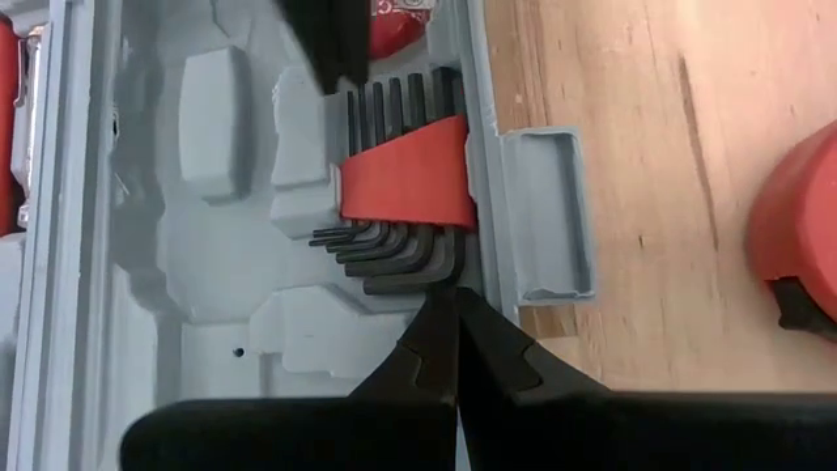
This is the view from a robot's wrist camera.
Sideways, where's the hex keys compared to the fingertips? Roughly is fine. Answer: 2cm to the left
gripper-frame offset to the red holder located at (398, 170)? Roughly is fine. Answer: 2cm to the left; 3cm up; 1cm forward
